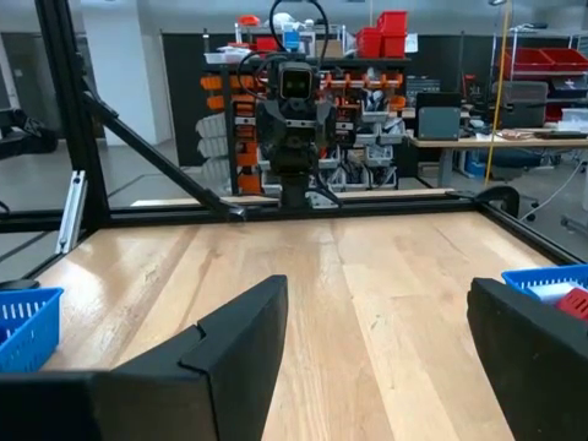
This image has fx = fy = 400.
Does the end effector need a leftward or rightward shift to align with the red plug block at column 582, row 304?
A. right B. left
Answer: A. right
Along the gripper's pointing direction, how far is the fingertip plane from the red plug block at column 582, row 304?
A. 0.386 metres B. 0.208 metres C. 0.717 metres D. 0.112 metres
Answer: B. 0.208 metres
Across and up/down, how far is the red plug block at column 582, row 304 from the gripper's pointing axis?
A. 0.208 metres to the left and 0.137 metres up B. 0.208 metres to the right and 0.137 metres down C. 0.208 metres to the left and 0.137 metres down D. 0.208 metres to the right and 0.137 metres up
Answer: B. 0.208 metres to the right and 0.137 metres down
